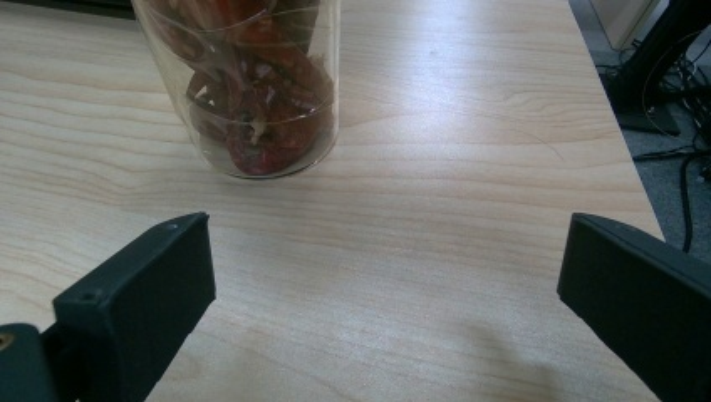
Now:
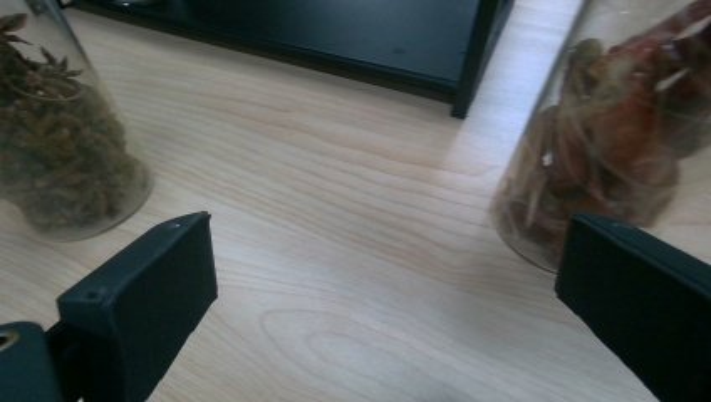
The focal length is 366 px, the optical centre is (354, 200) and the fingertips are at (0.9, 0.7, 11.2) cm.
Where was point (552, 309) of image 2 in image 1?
[228, 214]
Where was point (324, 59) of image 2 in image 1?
out of view
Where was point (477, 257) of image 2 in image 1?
[160, 173]
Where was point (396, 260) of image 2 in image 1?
[60, 190]
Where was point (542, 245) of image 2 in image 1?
[227, 149]
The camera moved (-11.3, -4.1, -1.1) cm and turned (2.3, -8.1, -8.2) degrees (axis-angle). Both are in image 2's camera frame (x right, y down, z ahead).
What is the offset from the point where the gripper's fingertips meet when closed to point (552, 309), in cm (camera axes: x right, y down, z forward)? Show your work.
In image 1: (228, 214)
Lens distortion: small
Corrected for the turn = (228, 214) rotated by (-2.3, 8.1, 8.2) degrees = (282, 214)
Disparity in x = 282 - 552 = -270 px
Pixels from centre = 282 - 354 = -72 px
Depth = (focal length × move right - pixels from centre × move ahead) / disparity = (366 × (-11.3) - (-72) × (-1.1)) / (-270) = (-4135.8 - 79.2) / (-270) = -4215 / (-270) = 15.6 cm
Right of the camera = (x - centre x) × depth / focal length = (552 - 354) × 15.6 / 366 = 8.4 cm
Down from the camera = (y - centre y) × depth / focal length = (309 - 200) × 15.6 / 366 = 4.6 cm
Offset = (right, down, depth) - fingertips = (8.4, 4.6, 15.6) - (0.9, 0.7, 11.2) = (7.5, 3.9, 4.4) cm
Between the fingers? no
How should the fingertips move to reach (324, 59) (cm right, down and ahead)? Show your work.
In image 1: out of view, so can't triangulate
Depth ≈ 26.1 cm
Right of the camera = (x - centre x) × depth / focal length = (324 - 354) × 26.1 / 366 = -2.1 cm
Down from the camera = (y - centre y) × depth / focal length = (59 - 200) × 26.1 / 366 = -10.1 cm
Offset = (right, down, depth) - fingertips = (-2.1, -10.1, 26.1) - (0.9, 0.7, 11.2) = (-3.0, -10.8, 14.9) cm
Between the fingers? no
